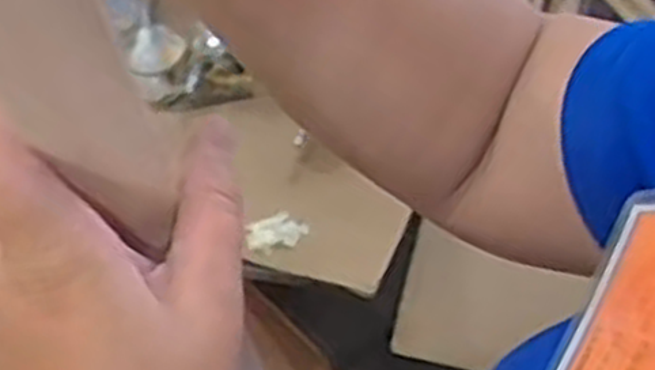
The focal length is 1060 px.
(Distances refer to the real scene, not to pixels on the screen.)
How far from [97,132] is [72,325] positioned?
0.048 meters

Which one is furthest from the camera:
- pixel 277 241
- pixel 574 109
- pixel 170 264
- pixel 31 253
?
pixel 277 241

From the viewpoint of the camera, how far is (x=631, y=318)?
0.988ft

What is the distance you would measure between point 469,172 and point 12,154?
0.666 ft

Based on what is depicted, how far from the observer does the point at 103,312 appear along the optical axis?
26.5cm

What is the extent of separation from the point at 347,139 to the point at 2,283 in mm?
170

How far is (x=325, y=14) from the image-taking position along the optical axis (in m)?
0.359

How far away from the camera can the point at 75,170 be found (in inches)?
10.88

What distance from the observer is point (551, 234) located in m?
0.404

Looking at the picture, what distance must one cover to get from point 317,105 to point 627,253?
0.434 ft

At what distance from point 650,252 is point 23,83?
185mm

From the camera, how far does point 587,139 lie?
36.4 cm

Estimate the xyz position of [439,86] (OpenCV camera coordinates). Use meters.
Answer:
(0.041, -0.036, 0.384)

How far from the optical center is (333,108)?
39.4cm

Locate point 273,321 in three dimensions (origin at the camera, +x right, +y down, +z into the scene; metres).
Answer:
(-0.055, 0.140, 1.088)

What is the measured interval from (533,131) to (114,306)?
0.187m

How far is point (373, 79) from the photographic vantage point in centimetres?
37.7

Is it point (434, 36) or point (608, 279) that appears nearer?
point (608, 279)

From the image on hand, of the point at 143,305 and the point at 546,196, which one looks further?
the point at 546,196

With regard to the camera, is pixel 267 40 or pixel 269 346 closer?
pixel 267 40

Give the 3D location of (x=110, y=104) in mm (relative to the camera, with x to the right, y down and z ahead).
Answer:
(-52, -19, 258)

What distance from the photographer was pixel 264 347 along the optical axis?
107.0 centimetres

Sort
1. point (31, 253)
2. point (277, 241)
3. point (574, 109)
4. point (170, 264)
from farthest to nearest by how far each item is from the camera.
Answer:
point (277, 241), point (574, 109), point (170, 264), point (31, 253)
